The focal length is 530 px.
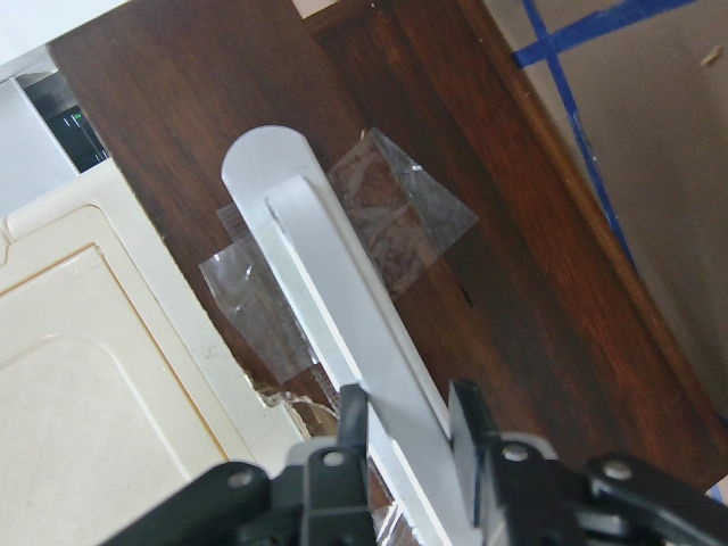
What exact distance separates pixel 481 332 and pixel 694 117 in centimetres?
12.3

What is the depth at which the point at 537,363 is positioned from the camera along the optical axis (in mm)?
288

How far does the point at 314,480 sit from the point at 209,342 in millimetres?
192

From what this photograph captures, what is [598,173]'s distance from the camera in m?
0.285

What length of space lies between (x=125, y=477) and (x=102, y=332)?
0.246 feet

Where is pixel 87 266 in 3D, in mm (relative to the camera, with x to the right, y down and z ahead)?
(-144, -2, 268)

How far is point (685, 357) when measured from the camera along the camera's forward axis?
0.304 meters

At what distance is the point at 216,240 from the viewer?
0.198 m

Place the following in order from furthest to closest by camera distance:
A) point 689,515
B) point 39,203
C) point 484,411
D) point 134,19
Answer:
1. point 39,203
2. point 134,19
3. point 484,411
4. point 689,515

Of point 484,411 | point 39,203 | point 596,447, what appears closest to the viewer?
point 484,411

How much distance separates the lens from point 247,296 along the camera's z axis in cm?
19.9

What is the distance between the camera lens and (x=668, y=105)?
0.223 m

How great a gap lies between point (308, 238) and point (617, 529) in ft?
0.326

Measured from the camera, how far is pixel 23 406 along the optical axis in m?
0.264

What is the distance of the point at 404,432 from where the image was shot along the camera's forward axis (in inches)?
5.99

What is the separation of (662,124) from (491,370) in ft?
0.431

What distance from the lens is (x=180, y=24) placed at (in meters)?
0.198

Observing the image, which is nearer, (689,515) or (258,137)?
(689,515)

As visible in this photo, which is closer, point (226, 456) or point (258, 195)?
point (258, 195)

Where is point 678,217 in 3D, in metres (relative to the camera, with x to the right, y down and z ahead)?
(0.146, -0.026, 0.254)

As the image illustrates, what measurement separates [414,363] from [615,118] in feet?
0.570

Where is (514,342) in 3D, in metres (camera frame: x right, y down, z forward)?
(0.076, 0.039, 0.287)

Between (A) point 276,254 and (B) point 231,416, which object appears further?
(B) point 231,416
